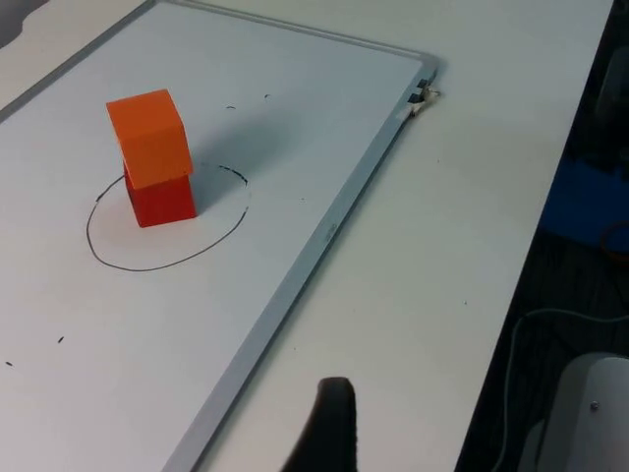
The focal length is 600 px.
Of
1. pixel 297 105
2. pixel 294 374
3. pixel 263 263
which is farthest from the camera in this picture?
pixel 297 105

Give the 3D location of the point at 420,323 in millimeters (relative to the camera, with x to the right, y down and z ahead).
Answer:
(79, 58, 464)

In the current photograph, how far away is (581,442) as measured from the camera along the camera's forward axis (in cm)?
59.7

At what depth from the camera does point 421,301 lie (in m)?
0.477

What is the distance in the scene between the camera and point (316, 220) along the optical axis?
0.528 metres

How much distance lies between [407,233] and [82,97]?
1.267 ft

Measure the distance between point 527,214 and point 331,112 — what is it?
224 mm

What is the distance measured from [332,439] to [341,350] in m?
0.367

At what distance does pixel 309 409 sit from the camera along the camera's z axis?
42.0cm

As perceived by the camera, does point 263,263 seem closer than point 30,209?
Yes

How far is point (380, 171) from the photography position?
1.895 ft

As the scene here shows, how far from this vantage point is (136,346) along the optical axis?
1.470ft

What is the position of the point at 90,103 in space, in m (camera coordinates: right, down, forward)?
(-0.241, -0.153, 0.647)

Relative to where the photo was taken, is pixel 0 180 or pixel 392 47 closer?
pixel 0 180

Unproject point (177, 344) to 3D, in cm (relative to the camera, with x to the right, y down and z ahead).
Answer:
(-10.4, 7.2, 44.8)

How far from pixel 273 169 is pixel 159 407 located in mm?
249

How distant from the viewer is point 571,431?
2.006 ft

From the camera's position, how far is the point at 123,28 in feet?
2.464

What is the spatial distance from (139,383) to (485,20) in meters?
0.601

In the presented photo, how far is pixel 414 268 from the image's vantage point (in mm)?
499

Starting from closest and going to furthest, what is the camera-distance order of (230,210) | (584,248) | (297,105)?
(230,210)
(297,105)
(584,248)

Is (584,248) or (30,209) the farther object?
(584,248)

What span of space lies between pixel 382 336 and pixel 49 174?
0.351 meters
